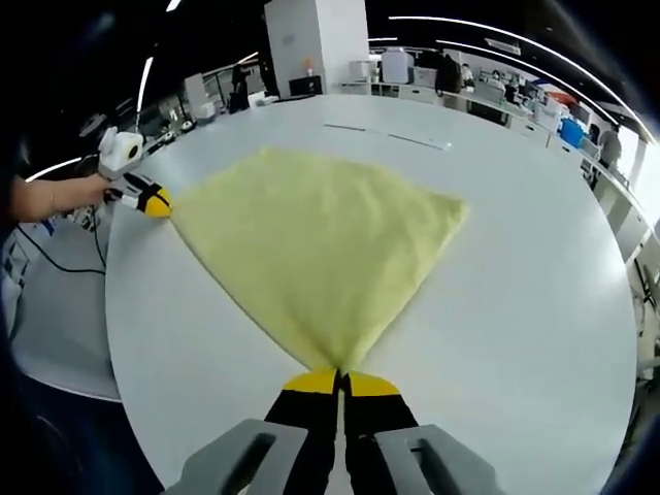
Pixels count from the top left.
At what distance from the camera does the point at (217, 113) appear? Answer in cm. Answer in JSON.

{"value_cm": 108.9}

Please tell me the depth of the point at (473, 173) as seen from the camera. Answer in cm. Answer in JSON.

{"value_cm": 26.7}

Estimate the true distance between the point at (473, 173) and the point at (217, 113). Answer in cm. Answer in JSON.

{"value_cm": 167.2}

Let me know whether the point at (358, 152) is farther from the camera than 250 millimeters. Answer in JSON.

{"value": true}

